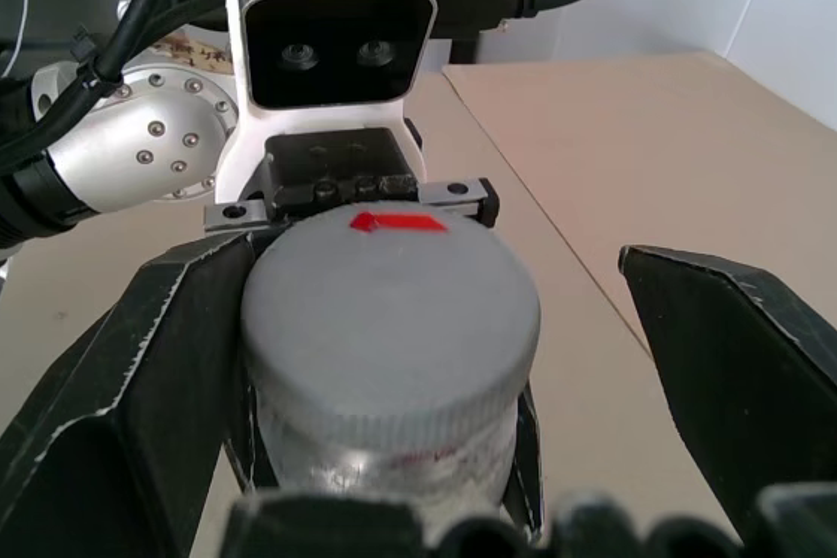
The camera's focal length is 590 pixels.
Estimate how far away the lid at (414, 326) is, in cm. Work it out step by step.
Real size ≈ 4.4 cm
Edges: (243, 326), (537, 326)
Apparent size = 537 − 243 = 294 px
Distance from the camera = focal length × real size ÷ apparent size = 590 × 4.4 ÷ 294 = 8.8 cm
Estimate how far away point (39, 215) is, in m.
0.221
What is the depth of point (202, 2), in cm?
14.2
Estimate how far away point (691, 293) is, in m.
0.082
